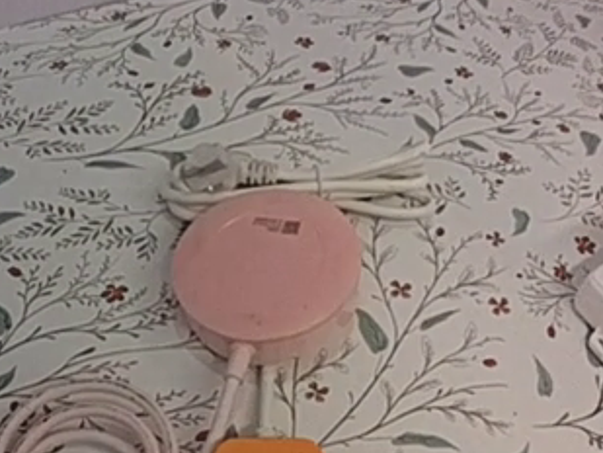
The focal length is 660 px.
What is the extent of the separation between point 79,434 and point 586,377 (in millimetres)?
281

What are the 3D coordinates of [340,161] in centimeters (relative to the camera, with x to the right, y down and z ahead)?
(2.8, -4.5, 46.5)

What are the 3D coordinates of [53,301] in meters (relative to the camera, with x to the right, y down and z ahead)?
(-0.140, 0.044, 0.359)

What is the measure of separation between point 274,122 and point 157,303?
7.17 inches

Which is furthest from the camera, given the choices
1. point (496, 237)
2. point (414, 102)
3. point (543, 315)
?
point (414, 102)

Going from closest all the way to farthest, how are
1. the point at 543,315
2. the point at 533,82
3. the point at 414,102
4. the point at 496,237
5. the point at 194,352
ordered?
the point at 194,352 < the point at 543,315 < the point at 496,237 < the point at 414,102 < the point at 533,82

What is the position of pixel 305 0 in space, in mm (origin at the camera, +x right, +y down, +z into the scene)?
(8, -218, 625)

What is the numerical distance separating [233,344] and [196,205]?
0.104m

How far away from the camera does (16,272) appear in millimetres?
369

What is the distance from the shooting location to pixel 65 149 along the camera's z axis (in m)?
0.447

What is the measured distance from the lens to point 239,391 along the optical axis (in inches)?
13.20

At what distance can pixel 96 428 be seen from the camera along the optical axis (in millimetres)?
310

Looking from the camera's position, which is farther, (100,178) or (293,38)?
(293,38)

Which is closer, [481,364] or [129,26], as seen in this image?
[481,364]

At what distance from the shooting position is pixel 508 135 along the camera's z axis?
19.94 inches

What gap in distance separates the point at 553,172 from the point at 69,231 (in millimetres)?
349

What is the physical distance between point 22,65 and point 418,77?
1.099ft

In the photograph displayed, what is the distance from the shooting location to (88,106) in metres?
0.481

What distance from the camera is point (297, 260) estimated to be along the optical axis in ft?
1.137

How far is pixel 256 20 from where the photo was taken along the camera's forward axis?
58.8 cm

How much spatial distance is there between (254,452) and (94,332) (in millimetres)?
122

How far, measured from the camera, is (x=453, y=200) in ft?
1.476

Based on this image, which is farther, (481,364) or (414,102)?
(414,102)
